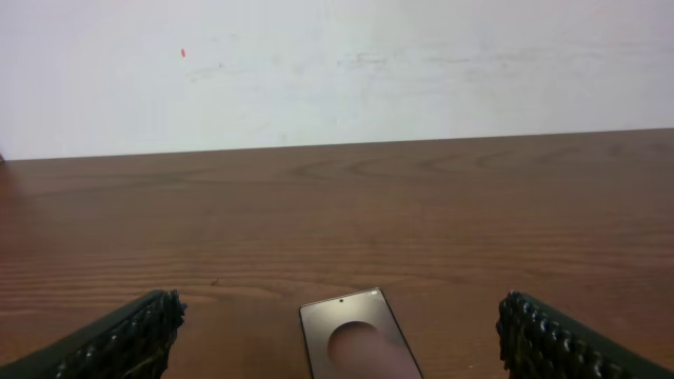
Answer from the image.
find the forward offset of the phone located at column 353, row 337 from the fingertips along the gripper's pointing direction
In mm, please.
123 millimeters

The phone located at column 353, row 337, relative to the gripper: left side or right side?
Right

